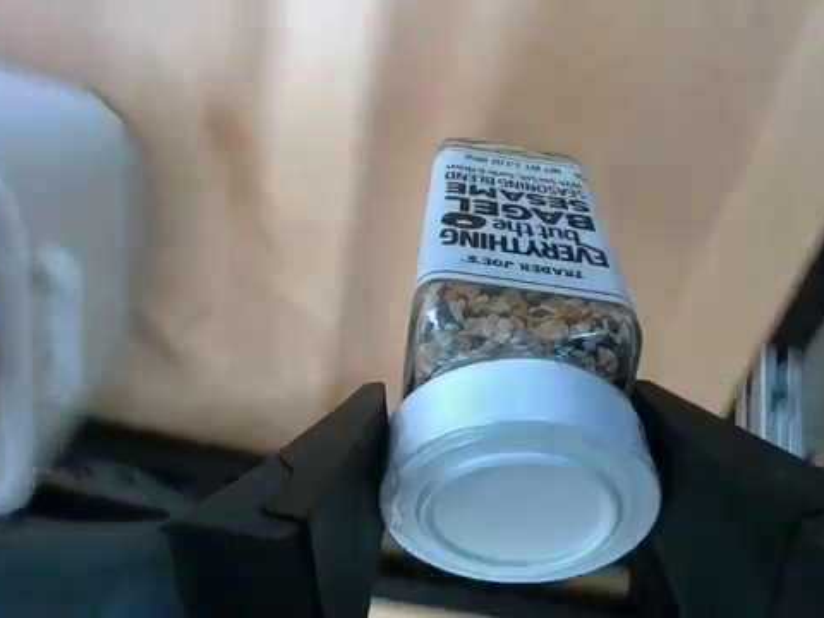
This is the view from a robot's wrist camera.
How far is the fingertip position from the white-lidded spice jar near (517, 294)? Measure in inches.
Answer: I'd put it at 1.1 inches.
